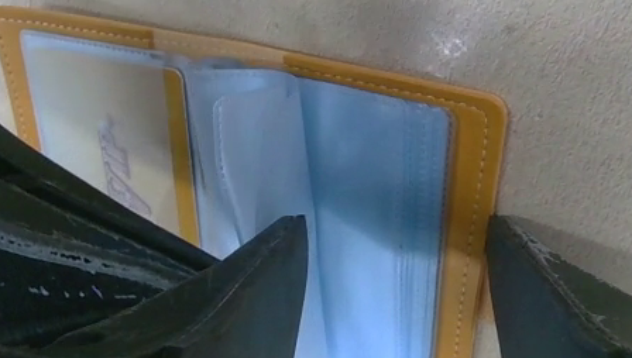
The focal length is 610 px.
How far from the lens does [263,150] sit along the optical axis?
16.2cm

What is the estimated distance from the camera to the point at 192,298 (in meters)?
0.094

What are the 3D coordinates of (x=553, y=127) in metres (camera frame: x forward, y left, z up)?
(0.129, -0.052, 0.011)

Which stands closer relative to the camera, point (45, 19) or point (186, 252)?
point (186, 252)

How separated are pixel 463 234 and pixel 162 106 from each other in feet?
0.306

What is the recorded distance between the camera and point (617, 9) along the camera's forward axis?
0.366 ft

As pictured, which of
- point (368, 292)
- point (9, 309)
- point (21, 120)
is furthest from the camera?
point (21, 120)

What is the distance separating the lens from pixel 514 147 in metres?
0.136

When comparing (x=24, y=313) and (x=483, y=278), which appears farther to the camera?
(x=483, y=278)

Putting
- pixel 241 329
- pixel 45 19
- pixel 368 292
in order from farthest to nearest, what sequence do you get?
pixel 45 19 > pixel 368 292 > pixel 241 329

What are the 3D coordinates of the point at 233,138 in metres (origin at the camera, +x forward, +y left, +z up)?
(0.164, 0.021, 0.011)

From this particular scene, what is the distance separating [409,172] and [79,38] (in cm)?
11.1

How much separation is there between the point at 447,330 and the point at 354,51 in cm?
7.8

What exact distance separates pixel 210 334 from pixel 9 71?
17.4 centimetres

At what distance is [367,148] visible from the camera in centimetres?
15.2

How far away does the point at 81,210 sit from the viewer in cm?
12.8

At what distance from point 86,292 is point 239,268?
0.037 meters

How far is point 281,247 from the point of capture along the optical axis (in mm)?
121

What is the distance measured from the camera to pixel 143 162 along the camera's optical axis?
19.8cm

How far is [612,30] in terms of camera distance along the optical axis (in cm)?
11.4

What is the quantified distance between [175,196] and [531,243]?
0.116 metres

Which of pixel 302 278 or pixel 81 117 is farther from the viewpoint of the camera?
pixel 81 117

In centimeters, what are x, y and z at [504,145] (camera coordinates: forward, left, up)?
(13.7, -4.3, 0.8)
